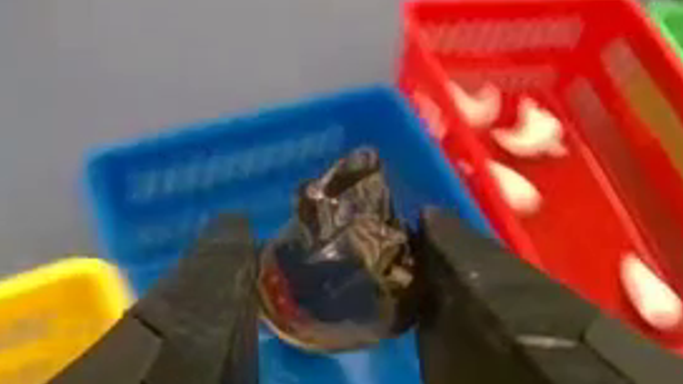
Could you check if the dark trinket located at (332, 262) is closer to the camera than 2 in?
No.
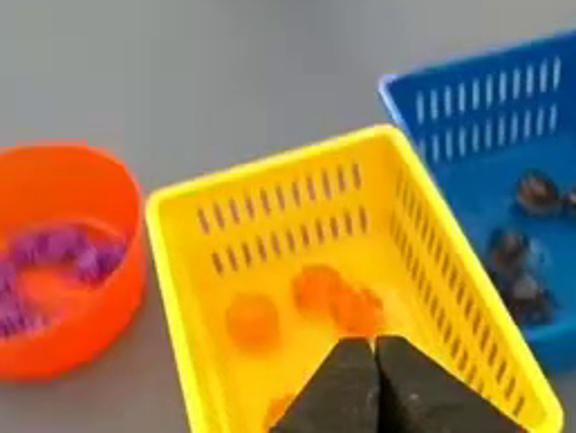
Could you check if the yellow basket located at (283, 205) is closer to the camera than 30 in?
Yes.
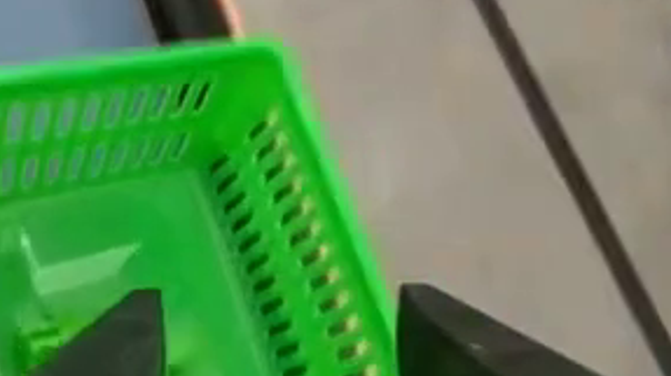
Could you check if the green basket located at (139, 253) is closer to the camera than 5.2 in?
No.
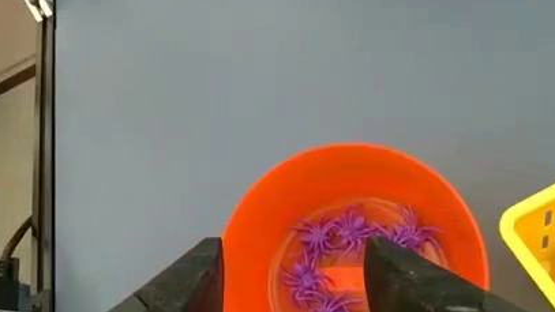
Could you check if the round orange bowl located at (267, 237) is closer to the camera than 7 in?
No.
